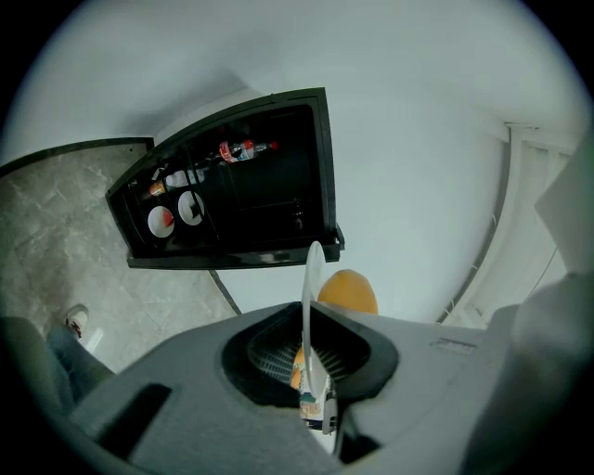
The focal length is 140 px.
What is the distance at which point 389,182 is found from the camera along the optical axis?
0.67 metres

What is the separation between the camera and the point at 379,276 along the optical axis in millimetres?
980

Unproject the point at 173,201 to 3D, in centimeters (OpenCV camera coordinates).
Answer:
(-49.4, -13.3, 42.8)

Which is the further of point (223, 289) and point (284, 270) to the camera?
point (223, 289)

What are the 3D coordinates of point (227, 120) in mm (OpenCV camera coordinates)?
(-159, -256, 236)

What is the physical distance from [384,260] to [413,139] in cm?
78.5

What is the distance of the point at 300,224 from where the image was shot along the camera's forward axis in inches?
15.64

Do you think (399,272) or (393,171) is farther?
(399,272)

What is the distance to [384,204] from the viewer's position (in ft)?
2.41

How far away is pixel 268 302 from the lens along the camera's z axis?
120.1cm

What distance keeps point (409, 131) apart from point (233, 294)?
69.87 inches

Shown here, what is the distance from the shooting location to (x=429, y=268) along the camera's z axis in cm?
91.8

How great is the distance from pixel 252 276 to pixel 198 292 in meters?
0.49

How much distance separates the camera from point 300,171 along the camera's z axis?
0.55 meters

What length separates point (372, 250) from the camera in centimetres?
88.1

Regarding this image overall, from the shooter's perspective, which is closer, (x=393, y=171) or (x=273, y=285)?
(x=393, y=171)

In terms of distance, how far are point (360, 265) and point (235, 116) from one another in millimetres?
1029
